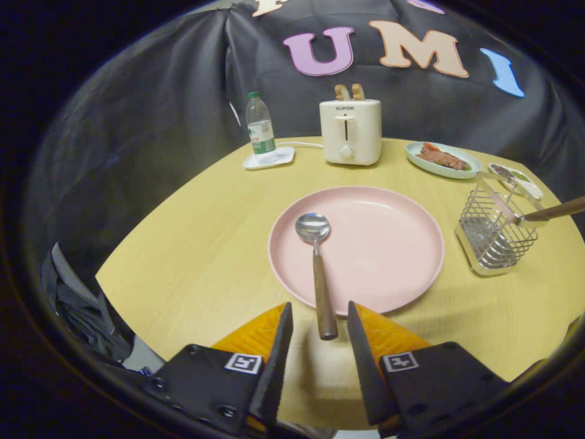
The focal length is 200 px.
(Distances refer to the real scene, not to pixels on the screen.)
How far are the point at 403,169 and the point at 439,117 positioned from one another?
0.439 m

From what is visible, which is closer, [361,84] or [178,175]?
[361,84]

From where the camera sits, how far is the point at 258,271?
0.236 m

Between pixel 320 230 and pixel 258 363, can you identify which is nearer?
pixel 258 363

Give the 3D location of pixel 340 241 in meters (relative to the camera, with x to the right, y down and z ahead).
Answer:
(0.062, 0.032, 0.250)

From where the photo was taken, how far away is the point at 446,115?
18.83 inches

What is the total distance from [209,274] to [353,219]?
22.0 cm

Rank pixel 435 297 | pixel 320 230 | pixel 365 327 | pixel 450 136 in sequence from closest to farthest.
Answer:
pixel 365 327, pixel 435 297, pixel 320 230, pixel 450 136

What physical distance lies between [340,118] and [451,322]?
41.9cm

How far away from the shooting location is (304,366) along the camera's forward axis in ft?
0.421

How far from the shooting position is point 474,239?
0.163 metres

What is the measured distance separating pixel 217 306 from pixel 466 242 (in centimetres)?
31.7

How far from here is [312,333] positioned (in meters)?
0.157

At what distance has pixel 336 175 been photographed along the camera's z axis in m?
0.417

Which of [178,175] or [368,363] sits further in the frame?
[178,175]

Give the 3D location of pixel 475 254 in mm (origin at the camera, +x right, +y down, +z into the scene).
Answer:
(208, 45, 154)

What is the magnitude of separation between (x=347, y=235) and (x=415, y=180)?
0.235 metres

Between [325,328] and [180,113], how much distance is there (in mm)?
953

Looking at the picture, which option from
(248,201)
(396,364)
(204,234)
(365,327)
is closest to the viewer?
(396,364)

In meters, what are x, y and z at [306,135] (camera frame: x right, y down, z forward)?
(0.051, -0.432, 0.816)

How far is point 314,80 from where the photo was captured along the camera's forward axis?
0.623 m

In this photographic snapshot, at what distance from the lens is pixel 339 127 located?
369 millimetres

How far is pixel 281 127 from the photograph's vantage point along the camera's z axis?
0.834m
